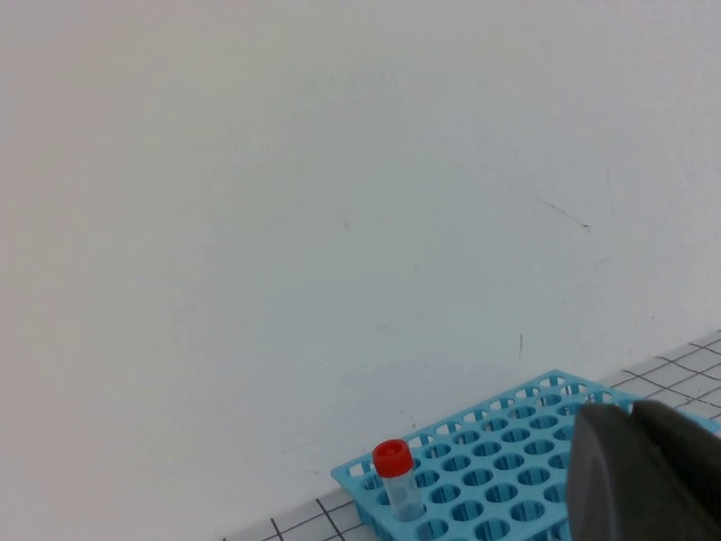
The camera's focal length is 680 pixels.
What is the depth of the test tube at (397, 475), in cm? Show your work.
Real span ≈ 6.4 cm
Endpoints: (386, 441), (413, 520)
Apparent span = √((413 − 386)² + (520 − 441)²) = 83 px
Depth = focal length × real span / apparent span = 680 × 6.4 / 83 = 52.4 cm
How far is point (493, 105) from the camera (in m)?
0.703
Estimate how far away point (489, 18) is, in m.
0.683
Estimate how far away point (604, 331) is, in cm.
81.7
